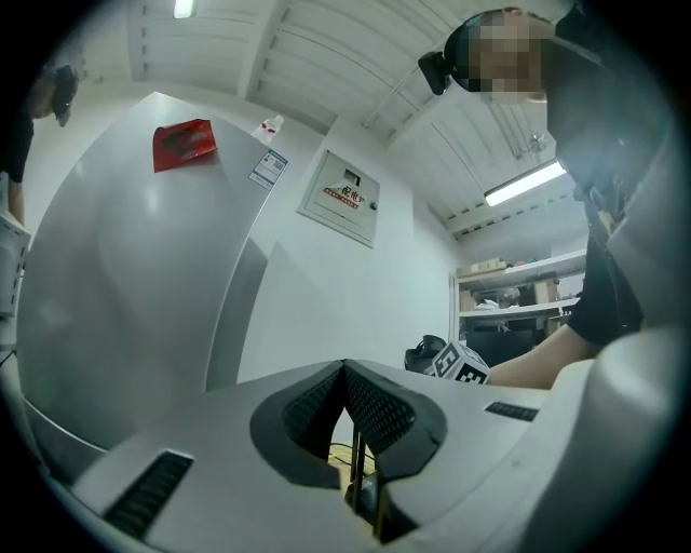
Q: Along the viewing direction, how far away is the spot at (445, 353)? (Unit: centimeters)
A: 24.8 centimeters
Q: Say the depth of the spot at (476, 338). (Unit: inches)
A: 47.6 inches
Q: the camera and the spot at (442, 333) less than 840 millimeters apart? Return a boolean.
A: false
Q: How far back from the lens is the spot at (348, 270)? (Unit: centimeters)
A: 83.1 centimeters
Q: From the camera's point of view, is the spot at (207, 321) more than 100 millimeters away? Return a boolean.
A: true
